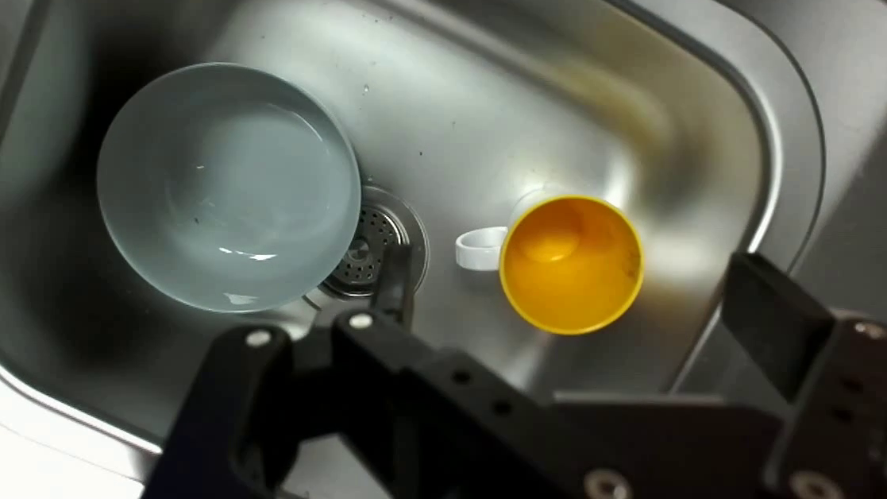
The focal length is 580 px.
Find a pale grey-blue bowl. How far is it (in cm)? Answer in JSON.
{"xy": [229, 189], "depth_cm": 47.0}
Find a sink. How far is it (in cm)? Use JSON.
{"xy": [428, 110], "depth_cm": 46.4}
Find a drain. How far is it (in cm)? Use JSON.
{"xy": [364, 249], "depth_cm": 48.8}
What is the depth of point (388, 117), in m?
0.47
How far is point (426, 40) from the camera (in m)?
0.45
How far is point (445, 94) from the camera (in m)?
0.46
